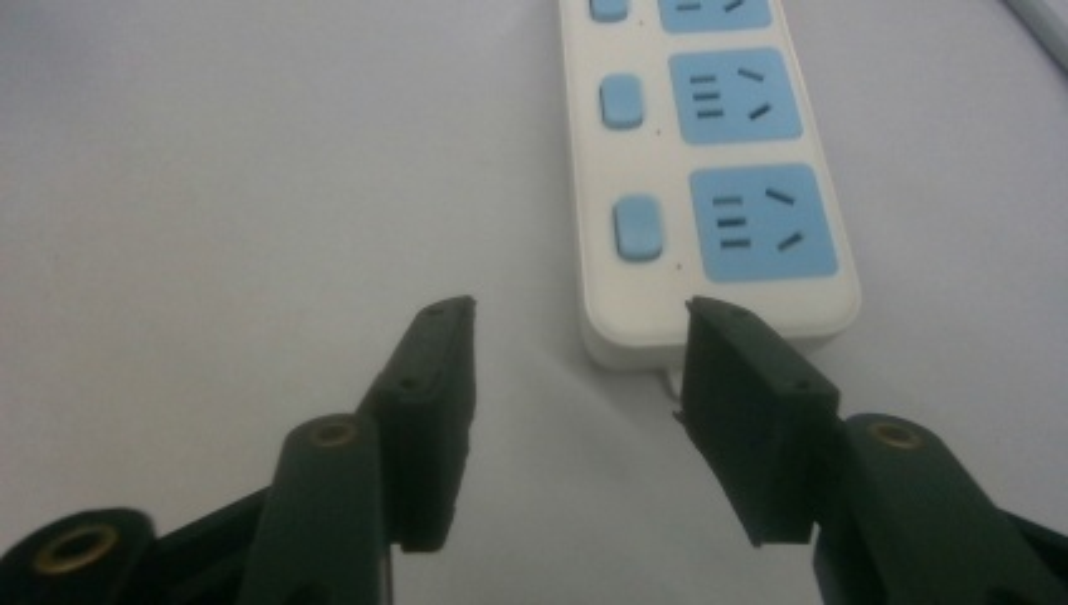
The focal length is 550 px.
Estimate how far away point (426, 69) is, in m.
0.209
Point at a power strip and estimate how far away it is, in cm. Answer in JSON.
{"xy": [706, 162], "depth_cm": 15.4}
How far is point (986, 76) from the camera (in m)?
0.195
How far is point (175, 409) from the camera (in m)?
0.165
